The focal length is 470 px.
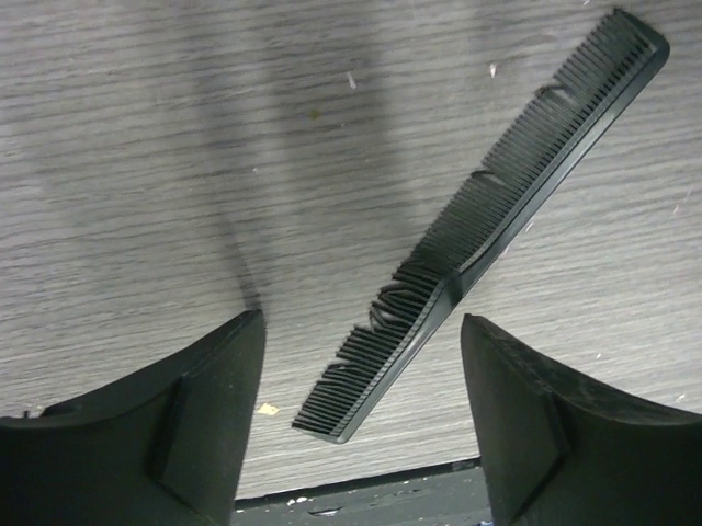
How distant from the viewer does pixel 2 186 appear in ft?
0.392

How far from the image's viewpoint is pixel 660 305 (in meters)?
0.169

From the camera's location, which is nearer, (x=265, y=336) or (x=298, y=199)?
(x=298, y=199)

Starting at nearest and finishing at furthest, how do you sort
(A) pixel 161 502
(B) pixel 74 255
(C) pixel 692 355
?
(A) pixel 161 502 < (B) pixel 74 255 < (C) pixel 692 355

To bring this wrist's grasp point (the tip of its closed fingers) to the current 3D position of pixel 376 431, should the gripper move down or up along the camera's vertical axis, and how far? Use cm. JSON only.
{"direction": "down", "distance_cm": 5.1}

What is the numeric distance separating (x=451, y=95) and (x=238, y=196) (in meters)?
0.061

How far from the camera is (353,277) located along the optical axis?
0.484 feet

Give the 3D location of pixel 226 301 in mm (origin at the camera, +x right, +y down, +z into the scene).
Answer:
(-38, 12, 148)

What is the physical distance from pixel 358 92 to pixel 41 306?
4.36 inches

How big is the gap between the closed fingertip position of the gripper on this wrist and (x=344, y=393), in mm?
43

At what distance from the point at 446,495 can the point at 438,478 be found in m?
0.019

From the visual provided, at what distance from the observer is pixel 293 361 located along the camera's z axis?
16.6cm

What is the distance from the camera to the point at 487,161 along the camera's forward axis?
128 mm

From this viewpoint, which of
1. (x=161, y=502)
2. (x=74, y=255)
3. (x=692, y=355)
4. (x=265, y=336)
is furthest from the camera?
(x=692, y=355)

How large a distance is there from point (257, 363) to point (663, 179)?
0.439 ft

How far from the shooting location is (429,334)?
16.5 centimetres

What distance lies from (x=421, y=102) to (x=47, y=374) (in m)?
0.146

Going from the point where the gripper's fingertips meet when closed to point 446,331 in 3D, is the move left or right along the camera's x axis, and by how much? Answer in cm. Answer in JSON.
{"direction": "right", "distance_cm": 3.1}

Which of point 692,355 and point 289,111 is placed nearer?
point 289,111

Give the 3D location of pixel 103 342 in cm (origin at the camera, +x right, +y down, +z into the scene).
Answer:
(-7.8, 2.5, 15.3)

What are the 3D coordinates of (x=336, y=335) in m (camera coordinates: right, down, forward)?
(-0.005, 0.025, 0.161)

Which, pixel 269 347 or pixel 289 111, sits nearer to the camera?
pixel 289 111

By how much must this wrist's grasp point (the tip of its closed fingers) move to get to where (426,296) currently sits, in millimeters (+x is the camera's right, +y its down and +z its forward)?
(22, -8, 5)

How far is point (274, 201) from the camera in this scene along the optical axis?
12.9cm

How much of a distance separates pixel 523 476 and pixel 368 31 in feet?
0.328

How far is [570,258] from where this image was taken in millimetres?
152

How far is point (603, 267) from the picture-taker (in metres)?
0.156
